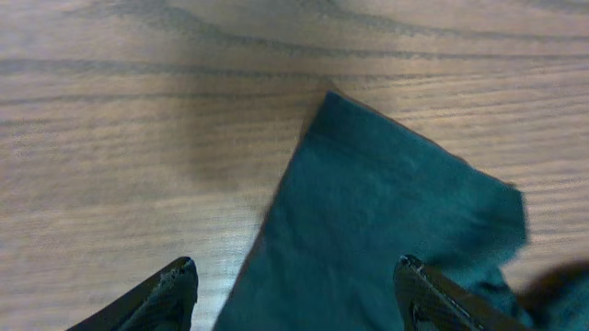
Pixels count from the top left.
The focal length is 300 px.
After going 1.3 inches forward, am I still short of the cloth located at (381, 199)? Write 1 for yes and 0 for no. 1
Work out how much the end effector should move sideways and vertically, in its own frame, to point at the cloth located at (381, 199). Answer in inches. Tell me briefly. Go 2.0 inches to the right and 0.8 inches down.
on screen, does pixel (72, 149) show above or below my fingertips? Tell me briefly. Pixel (72, 149) appears above the fingertips in the image.
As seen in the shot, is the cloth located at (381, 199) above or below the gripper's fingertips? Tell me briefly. The cloth located at (381, 199) appears above the gripper's fingertips in the shot.
